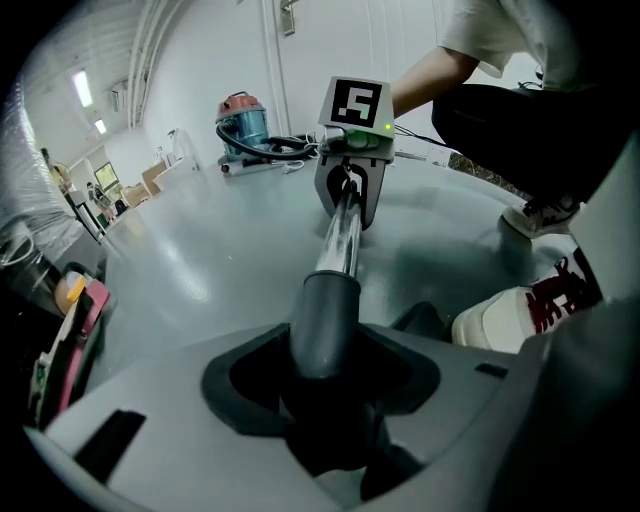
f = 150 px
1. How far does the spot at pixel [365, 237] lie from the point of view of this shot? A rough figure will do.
Roughly 0.26 metres
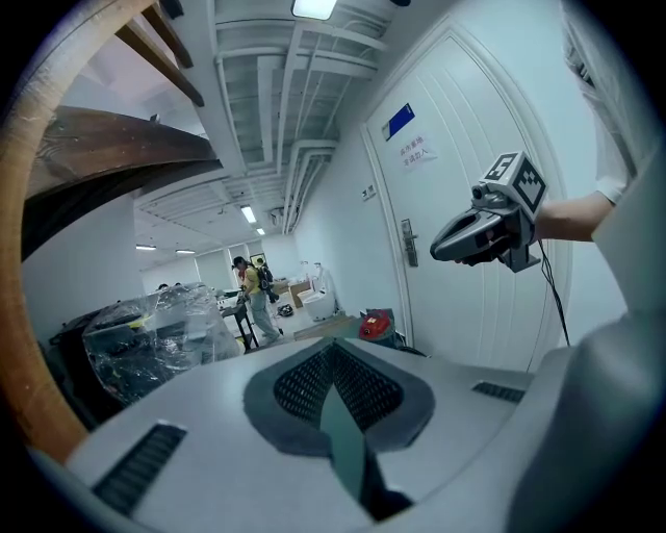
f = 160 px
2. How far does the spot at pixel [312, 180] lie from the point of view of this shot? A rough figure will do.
Roughly 2.58 metres
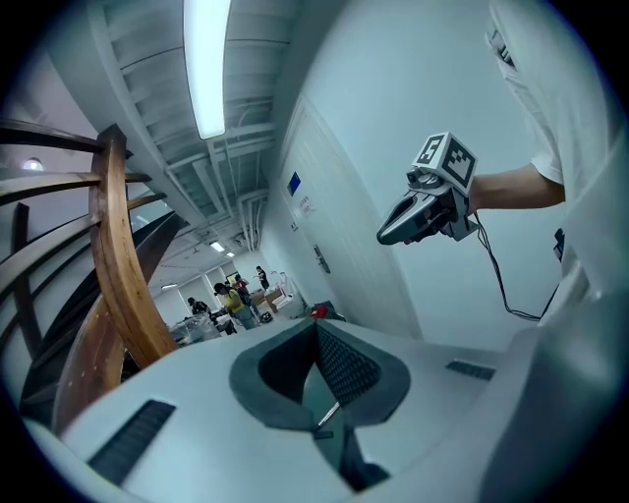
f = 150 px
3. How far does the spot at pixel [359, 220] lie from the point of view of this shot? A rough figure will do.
Roughly 0.94 metres
